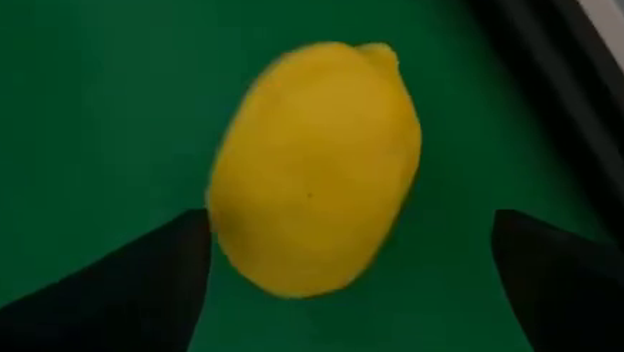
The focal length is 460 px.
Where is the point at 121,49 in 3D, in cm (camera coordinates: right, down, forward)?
(-6.3, -4.2, 15.3)

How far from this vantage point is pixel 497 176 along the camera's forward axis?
0.15 metres

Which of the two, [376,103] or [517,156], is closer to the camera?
[376,103]

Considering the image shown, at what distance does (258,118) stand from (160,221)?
6.1 centimetres

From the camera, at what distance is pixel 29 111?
0.16m

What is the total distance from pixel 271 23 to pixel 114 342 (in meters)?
0.11

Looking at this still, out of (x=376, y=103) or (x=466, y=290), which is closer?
(x=376, y=103)

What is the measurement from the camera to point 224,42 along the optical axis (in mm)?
150

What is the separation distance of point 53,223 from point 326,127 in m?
0.11

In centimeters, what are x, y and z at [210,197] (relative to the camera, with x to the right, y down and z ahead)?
(-2.7, 0.5, 12.3)

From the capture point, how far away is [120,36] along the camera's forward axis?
0.500ft

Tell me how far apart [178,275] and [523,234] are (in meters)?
0.07

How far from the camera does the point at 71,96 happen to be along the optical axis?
0.15 metres

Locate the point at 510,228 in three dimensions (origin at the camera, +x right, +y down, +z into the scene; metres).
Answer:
(0.043, 0.011, 0.101)

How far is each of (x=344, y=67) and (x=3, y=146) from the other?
0.402 ft

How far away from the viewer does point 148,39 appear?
0.498 ft

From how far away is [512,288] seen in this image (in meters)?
0.10

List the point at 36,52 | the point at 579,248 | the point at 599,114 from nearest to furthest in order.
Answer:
the point at 579,248
the point at 599,114
the point at 36,52

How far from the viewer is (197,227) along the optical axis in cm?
9.8

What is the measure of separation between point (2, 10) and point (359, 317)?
0.517 ft

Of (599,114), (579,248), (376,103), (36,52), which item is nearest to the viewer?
(579,248)

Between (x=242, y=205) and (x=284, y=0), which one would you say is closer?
(x=242, y=205)

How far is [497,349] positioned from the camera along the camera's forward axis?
0.487ft
